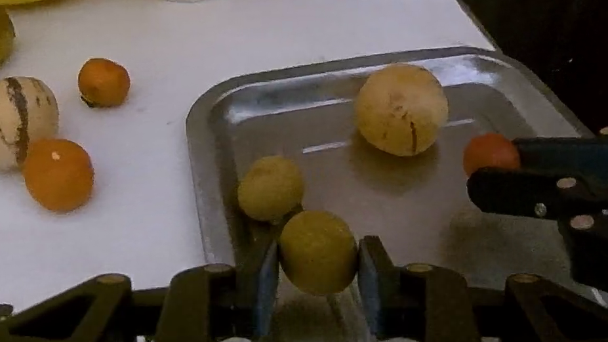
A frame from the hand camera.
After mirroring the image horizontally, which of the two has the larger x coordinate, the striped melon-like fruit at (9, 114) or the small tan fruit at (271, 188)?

the striped melon-like fruit

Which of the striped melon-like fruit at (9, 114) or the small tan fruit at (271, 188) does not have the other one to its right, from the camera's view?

the small tan fruit

